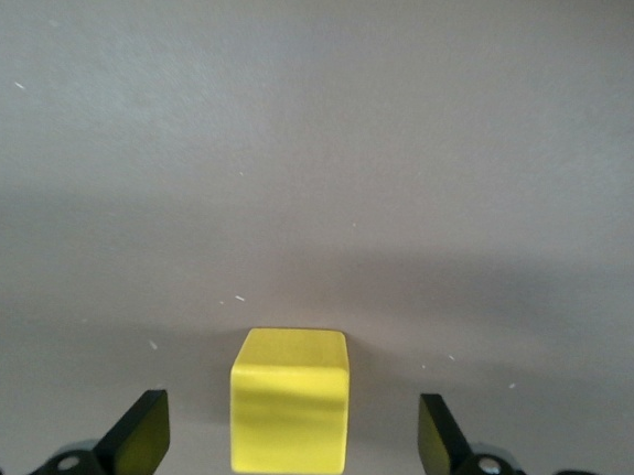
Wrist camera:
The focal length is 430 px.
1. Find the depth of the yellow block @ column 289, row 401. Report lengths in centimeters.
18
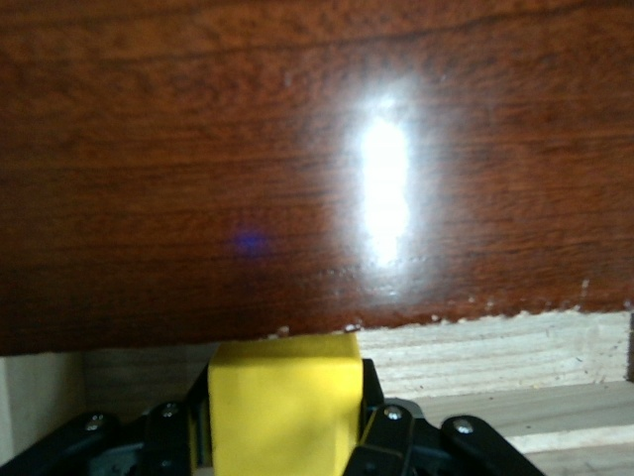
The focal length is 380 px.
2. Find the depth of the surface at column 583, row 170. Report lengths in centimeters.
11
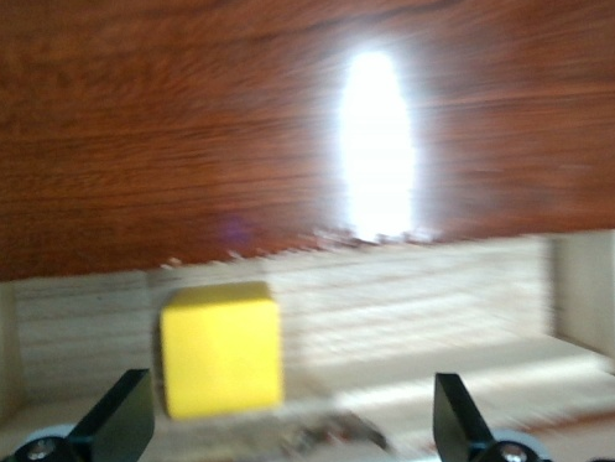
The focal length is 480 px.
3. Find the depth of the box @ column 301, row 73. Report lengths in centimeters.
17
